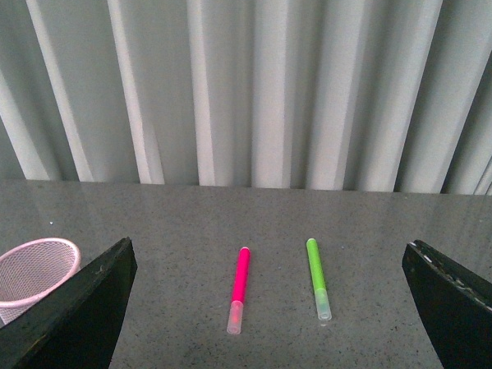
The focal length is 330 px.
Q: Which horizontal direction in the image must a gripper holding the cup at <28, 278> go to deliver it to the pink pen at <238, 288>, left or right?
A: right
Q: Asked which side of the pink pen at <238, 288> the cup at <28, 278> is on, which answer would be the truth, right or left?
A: left
